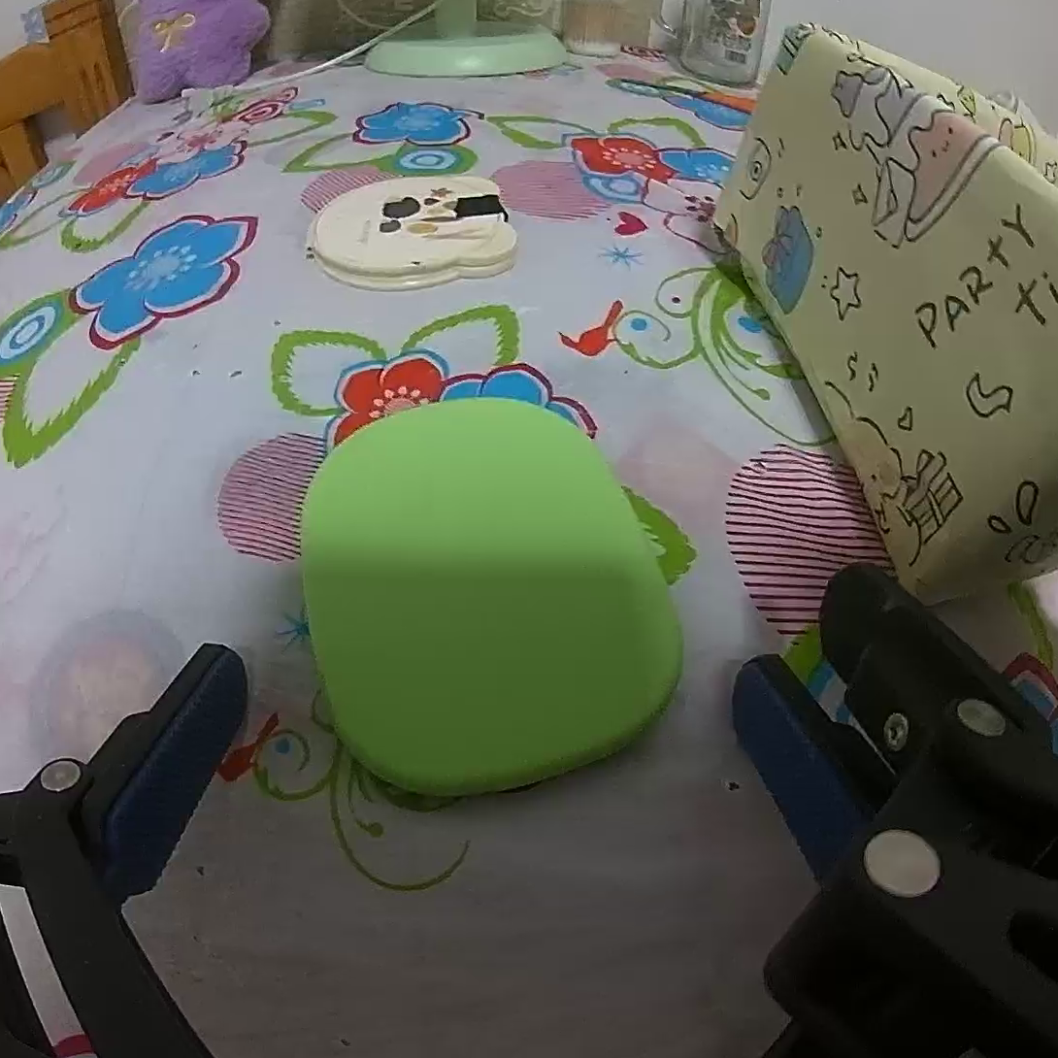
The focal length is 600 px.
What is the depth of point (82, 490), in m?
0.14
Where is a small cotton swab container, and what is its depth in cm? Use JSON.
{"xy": [589, 12], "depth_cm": 40.9}
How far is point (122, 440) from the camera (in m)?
0.15
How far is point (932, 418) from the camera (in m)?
0.10
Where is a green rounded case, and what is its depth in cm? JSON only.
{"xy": [489, 591], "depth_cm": 11.9}
